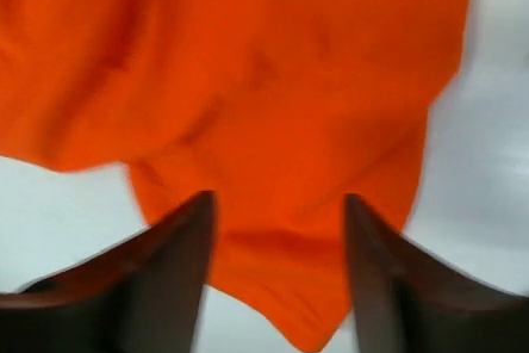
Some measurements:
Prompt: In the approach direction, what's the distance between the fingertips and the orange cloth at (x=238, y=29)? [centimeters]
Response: around 9.2 centimetres

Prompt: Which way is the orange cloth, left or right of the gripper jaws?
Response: left

